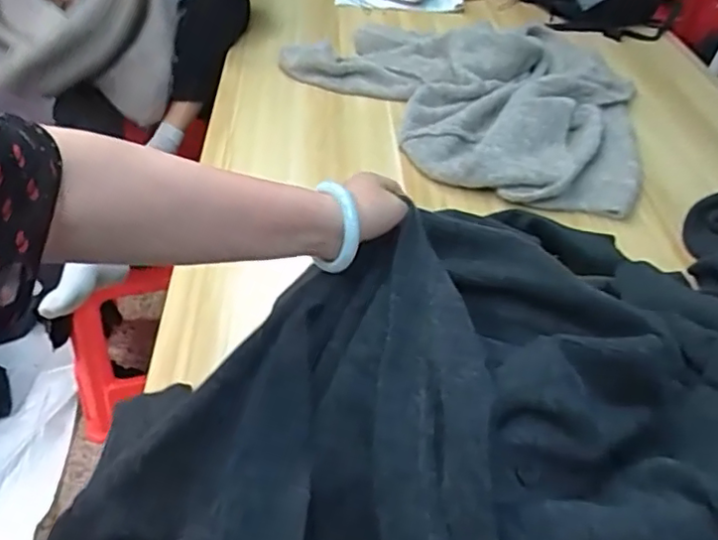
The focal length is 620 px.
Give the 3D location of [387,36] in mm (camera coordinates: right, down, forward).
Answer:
(55, -453, 1201)

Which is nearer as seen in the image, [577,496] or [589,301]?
[577,496]

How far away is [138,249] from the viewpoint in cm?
41.1

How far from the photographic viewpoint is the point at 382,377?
1.431 feet

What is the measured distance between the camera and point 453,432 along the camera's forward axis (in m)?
0.403

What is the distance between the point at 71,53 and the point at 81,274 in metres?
0.472

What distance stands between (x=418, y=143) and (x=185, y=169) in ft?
2.012

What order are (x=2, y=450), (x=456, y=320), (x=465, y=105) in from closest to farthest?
(x=456, y=320), (x=465, y=105), (x=2, y=450)

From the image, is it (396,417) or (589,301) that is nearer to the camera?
(396,417)

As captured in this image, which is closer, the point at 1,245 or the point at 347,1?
the point at 1,245

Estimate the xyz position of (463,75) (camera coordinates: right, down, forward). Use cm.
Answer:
(18.1, -33.5, 107.1)

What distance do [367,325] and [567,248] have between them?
38.3 cm

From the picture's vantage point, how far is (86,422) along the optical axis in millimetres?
1361

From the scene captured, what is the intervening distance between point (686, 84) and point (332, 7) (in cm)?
78.7

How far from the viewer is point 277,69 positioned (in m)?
1.170

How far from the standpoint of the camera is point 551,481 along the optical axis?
0.410 m

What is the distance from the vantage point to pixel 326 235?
0.459 meters

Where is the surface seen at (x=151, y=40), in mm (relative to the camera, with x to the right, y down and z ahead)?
(-371, -410, 1106)

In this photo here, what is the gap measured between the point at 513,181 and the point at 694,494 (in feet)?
1.781

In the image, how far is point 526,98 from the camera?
1009mm

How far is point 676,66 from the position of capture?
1.165m

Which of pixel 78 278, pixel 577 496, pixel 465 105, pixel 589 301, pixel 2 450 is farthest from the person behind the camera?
pixel 2 450

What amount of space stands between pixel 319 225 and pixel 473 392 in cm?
16.0
